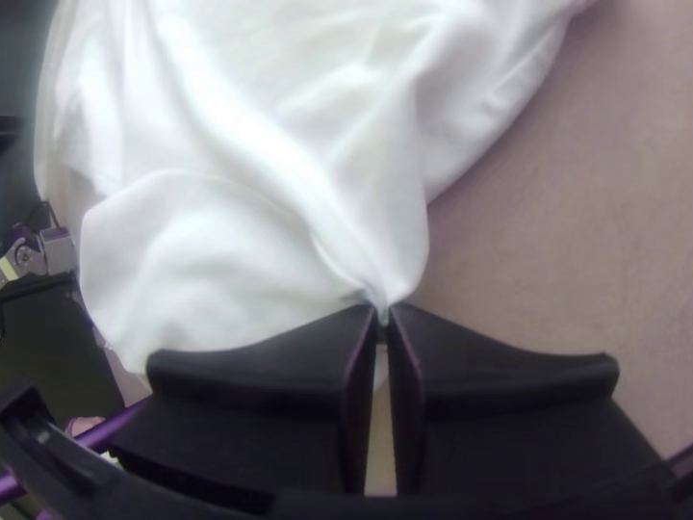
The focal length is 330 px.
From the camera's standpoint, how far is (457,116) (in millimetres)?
92

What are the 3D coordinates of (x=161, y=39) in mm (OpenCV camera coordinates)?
(-124, -132, 150)

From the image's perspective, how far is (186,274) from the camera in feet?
0.533

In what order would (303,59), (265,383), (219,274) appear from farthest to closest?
(219,274), (303,59), (265,383)

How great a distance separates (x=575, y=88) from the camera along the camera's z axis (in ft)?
0.243

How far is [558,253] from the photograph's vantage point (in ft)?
0.303

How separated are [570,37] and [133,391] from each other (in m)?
0.605

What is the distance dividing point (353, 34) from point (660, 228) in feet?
0.426

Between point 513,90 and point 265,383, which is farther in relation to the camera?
point 513,90

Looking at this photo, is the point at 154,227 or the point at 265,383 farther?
the point at 154,227

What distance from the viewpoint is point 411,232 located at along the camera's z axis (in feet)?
0.356

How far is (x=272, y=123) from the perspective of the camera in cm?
12.7

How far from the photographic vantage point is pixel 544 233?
0.093 meters

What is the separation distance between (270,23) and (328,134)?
64 millimetres

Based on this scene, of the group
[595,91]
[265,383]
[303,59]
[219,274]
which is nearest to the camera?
[265,383]

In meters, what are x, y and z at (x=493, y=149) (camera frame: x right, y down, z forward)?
(0.046, -0.034, 0.092)

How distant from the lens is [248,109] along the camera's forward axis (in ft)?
0.429

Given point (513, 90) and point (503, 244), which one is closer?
point (513, 90)

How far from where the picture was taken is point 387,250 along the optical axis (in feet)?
0.364

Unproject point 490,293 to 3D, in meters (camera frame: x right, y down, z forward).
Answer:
(0.050, 0.013, 0.108)

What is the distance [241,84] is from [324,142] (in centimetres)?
5.6

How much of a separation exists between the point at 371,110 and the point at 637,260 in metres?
0.106

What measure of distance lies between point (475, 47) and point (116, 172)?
0.236 metres
